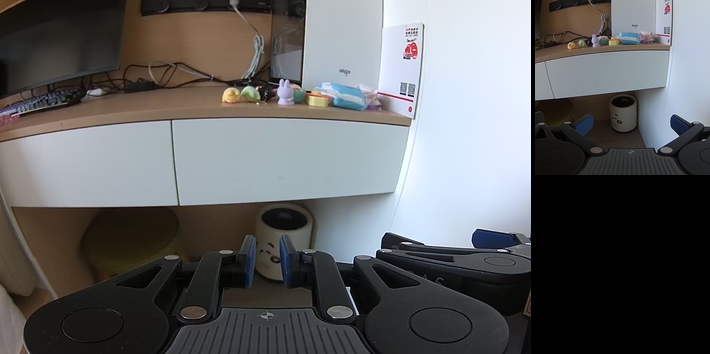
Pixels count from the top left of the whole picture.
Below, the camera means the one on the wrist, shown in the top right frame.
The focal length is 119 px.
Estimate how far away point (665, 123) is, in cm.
52.6
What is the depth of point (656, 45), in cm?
40.5
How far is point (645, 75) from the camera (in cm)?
44.4
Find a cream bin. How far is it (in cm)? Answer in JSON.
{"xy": [623, 113], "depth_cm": 89.1}
